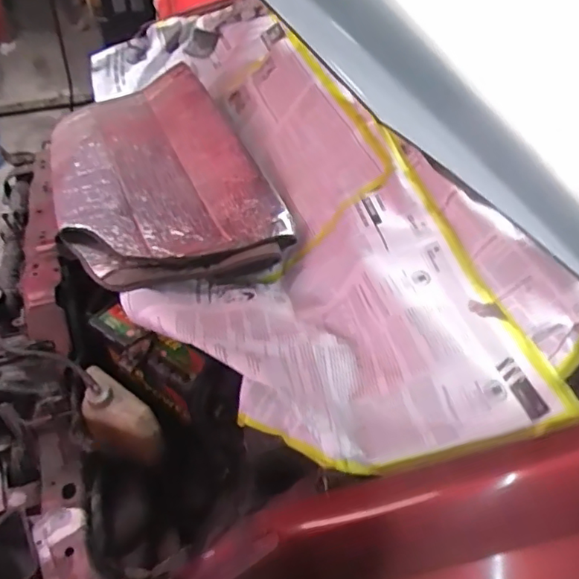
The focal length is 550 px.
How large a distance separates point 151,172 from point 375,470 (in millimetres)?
745

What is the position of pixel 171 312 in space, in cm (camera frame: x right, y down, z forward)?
(-17.7, 3.4, 82.2)

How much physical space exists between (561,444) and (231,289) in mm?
524

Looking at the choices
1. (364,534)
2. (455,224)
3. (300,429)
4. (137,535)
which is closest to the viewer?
(364,534)

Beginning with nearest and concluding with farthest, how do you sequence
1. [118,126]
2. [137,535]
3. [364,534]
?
[364,534] < [137,535] < [118,126]

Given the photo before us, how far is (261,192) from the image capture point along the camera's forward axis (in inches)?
39.40

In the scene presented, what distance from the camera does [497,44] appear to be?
3.395 ft

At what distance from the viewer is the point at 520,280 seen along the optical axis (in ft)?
2.43

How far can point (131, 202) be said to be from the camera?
3.328 ft

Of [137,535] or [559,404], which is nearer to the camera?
[559,404]

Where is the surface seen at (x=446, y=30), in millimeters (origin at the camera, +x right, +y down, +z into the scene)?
(317, -523, 1109)

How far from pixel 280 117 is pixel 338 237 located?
378mm

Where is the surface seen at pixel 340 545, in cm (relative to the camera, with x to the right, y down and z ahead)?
(5.5, 27.7, 59.2)

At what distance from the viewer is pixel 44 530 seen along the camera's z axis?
2.779 ft

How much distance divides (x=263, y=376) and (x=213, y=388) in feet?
0.46

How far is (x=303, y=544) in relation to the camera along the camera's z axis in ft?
1.95

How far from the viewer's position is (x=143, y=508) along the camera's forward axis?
93.6cm

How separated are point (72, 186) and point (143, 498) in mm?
592

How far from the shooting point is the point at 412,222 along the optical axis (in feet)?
2.73

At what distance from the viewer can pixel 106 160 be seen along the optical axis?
3.637ft

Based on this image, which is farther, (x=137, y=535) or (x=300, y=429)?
(x=137, y=535)

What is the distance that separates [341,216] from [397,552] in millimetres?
490

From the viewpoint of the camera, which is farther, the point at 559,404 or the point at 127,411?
the point at 127,411
